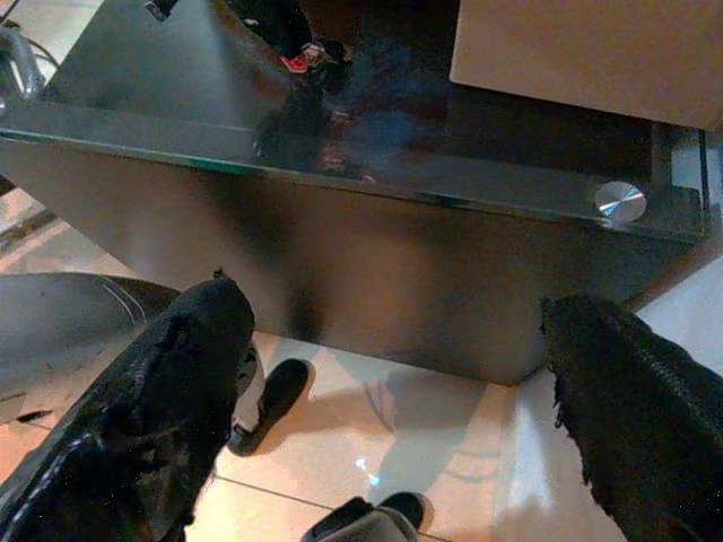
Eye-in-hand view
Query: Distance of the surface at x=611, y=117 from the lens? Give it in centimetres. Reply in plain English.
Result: The surface at x=611, y=117 sits 28.9 cm from the camera.
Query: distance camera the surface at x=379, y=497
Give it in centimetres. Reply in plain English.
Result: From the lens, the surface at x=379, y=497 is about 65.4 cm away.
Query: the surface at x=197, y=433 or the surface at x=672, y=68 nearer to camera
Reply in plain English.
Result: Out of the surface at x=197, y=433 and the surface at x=672, y=68, closest to the camera is the surface at x=197, y=433.
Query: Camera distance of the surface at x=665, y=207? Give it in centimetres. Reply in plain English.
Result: The surface at x=665, y=207 appears at a camera distance of 26.3 cm.
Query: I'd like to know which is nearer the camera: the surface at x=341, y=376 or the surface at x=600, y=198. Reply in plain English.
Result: Looking at the surface at x=341, y=376 and the surface at x=600, y=198, the camera sits closer to the surface at x=600, y=198.
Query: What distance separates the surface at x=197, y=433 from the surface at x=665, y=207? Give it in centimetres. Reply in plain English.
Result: The distance separating the surface at x=197, y=433 and the surface at x=665, y=207 is roughly 28.4 cm.
